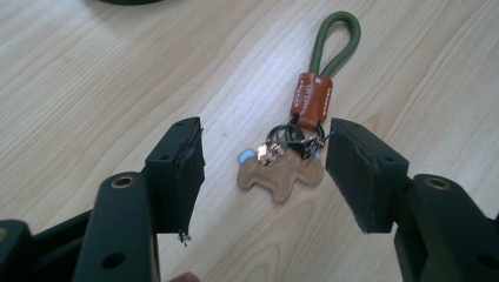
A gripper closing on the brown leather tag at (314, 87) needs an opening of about 1 inch.
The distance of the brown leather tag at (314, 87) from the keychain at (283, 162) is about 2 inches.
